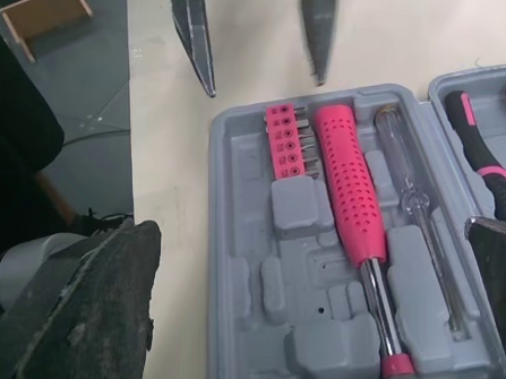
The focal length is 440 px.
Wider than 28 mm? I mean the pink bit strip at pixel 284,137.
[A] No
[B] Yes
A
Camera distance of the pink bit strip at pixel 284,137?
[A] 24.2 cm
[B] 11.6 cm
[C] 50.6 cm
A
